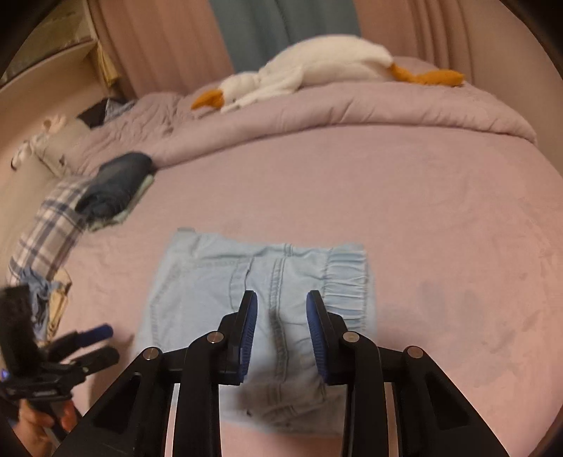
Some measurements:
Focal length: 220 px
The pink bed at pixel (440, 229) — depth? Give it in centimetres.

Estimated at 19.1 cm.

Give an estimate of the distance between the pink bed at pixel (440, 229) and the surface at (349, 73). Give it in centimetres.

Best guess: 45.6 cm.

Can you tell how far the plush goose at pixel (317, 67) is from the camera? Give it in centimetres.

Somewhere near 41.0 cm.

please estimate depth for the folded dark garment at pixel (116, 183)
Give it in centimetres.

The folded dark garment at pixel (116, 183) sits about 37.1 cm away.

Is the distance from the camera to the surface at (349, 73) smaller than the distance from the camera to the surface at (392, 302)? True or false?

false

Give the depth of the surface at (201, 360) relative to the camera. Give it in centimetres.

That's 6.2 cm.

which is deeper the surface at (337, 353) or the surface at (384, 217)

Farther: the surface at (384, 217)

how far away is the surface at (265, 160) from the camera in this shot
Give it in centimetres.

The depth is 35.6 cm.

